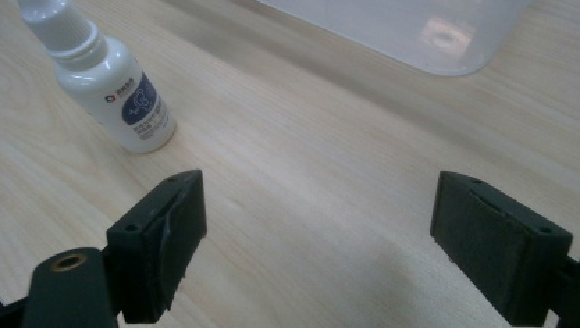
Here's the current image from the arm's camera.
- direct distance point (61, 160)–the small white dropper bottle @ (111, 85): 0.070 metres
- direct distance the wooden table @ (323, 181)–point (191, 141): 0.072 metres
- direct distance point (419, 312)–point (449, 117): 0.096 metres
- direct distance point (116, 236)–point (278, 146): 0.100 metres
- farther from viewpoint the wooden table @ (323, 181) vs the small white dropper bottle @ (111, 85): the wooden table
- point (465, 295) depth estimate: 0.115 metres
